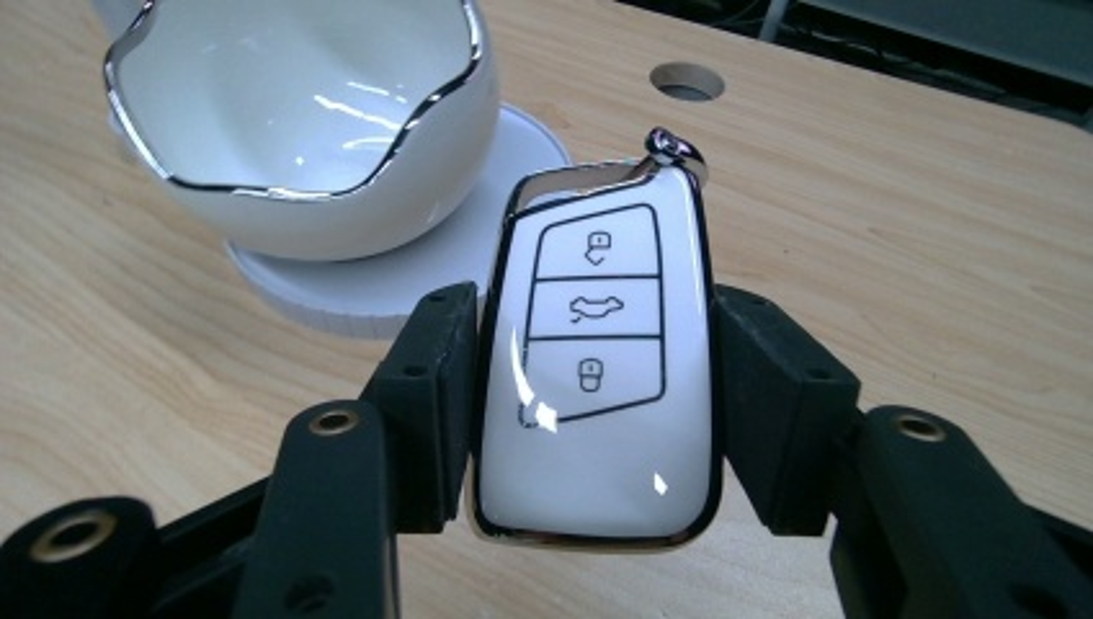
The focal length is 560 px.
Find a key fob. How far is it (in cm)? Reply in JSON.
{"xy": [612, 310], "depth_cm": 10.1}
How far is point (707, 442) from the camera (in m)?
0.090
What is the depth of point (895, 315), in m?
0.252
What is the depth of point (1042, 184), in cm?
32.0
